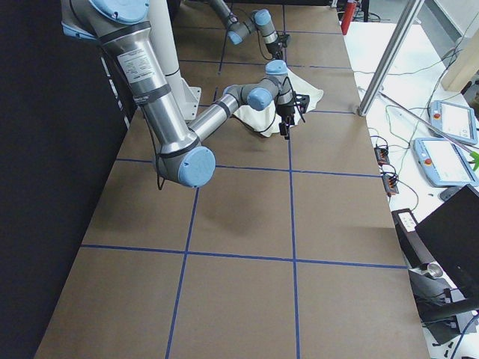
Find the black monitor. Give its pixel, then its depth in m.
(452, 230), 0.860 m
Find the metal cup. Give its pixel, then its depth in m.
(435, 270), 1.062 m
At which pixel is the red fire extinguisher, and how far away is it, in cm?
(349, 13), 196.8 cm
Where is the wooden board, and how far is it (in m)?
(465, 69), 1.600 m
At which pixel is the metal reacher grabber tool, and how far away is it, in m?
(474, 160), 1.329 m
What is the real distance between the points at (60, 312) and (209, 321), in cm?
49.0
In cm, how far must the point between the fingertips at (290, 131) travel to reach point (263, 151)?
16.5
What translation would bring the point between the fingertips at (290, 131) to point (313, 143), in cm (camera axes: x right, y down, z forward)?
13.1, 4.2, 12.1
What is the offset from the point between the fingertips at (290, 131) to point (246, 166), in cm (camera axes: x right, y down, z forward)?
-19.2, 15.2, 4.3
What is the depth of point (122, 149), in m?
1.30
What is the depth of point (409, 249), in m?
1.09
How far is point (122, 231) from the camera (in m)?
1.07
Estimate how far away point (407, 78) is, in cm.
179.5
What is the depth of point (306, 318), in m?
0.90
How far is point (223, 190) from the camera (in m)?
1.18
